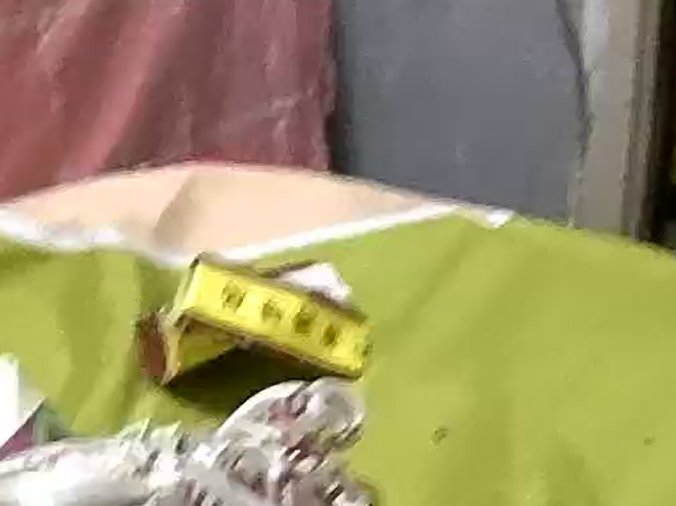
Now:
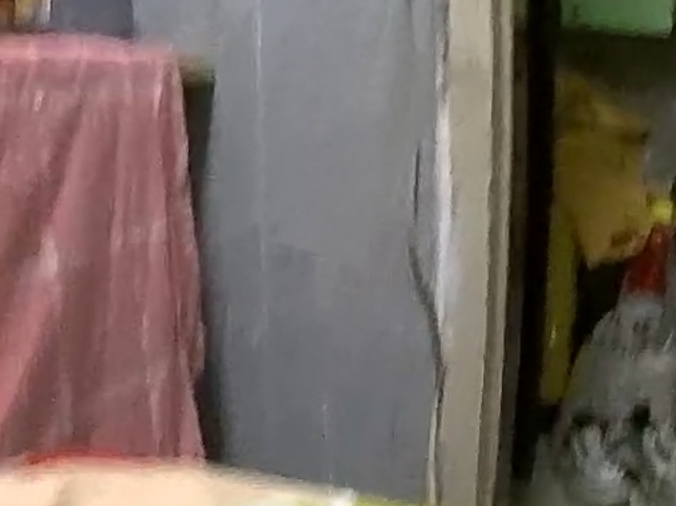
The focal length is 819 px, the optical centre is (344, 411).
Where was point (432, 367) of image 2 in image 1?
[576, 115]
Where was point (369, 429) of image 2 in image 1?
[507, 177]
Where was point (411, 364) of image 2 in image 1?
[553, 110]
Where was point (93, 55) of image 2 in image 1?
out of view
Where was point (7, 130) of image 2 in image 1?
out of view
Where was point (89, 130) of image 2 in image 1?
out of view
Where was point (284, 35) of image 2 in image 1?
out of view
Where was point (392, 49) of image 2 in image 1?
out of view
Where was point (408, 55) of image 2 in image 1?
out of view
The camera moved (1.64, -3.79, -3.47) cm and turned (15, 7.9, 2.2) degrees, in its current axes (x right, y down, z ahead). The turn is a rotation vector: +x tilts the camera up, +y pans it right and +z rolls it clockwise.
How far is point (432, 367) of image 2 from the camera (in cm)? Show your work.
Match in image 1: (576, 115)
Lens distortion: too large to triangulate
Depth ~ 72.2 cm
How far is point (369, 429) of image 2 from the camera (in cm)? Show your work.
Match in image 1: (507, 177)
Lens distortion: too large to triangulate
Depth ~ 75.8 cm
